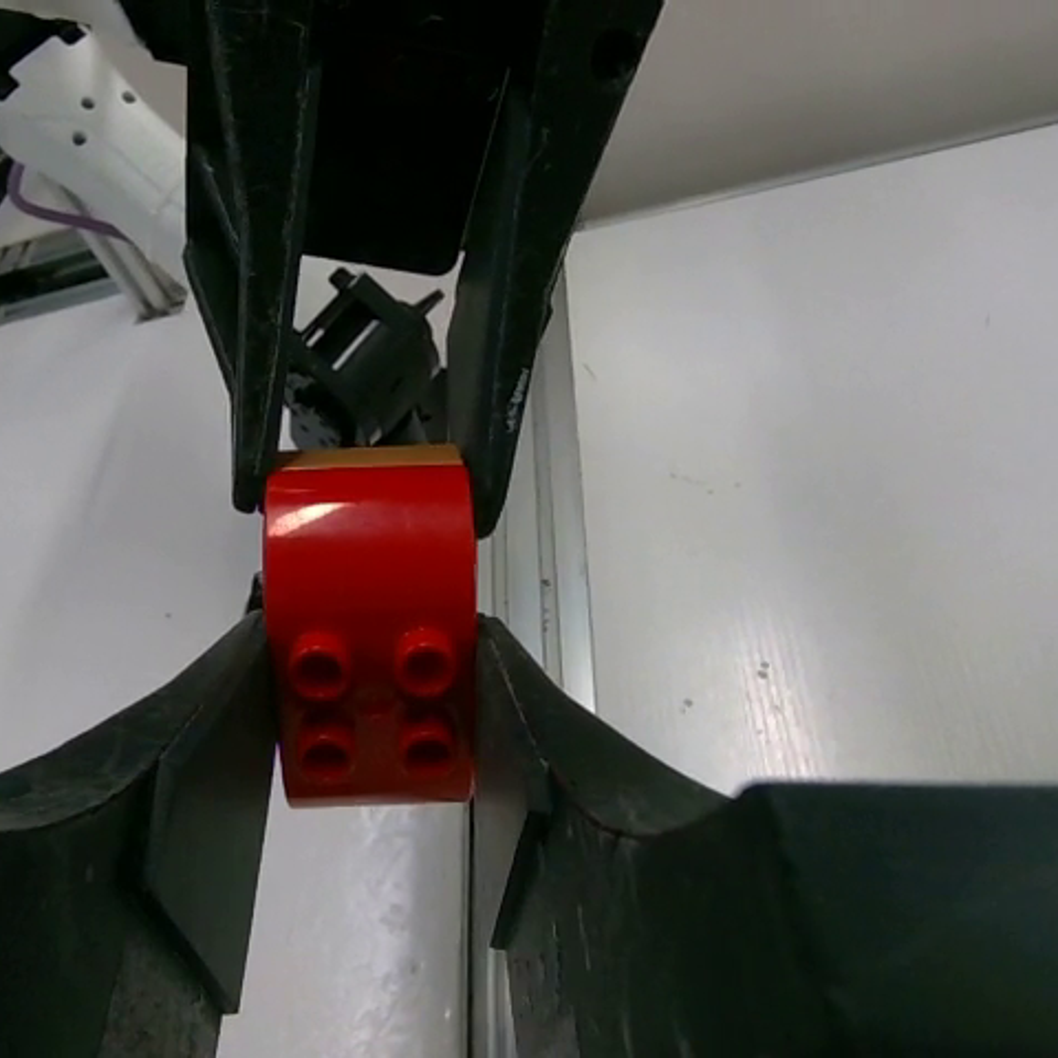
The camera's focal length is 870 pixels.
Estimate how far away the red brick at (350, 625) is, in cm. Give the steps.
True span: about 3.2 cm
Endpoints: (265, 627), (477, 623)
Span in the image = sqrt((477 - 265)^2 + (627 - 623)^2) = 212 px
Depth = focal length * true span / span in the image = 870 * 3.2 / 212 = 13.1 cm
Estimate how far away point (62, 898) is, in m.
0.056
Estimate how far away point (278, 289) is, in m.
0.139
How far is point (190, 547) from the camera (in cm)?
60.2
